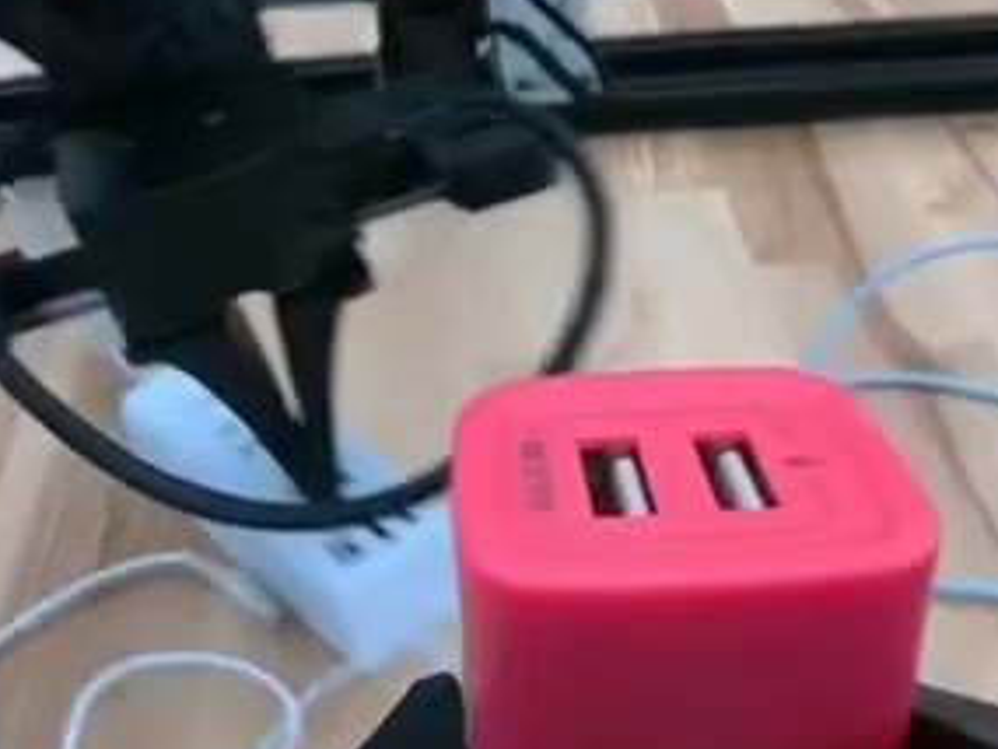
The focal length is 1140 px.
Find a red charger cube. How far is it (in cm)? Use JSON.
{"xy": [691, 652], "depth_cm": 7.6}
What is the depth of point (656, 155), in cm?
57.4
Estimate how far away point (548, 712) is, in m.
0.078
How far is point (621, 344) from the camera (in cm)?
47.0
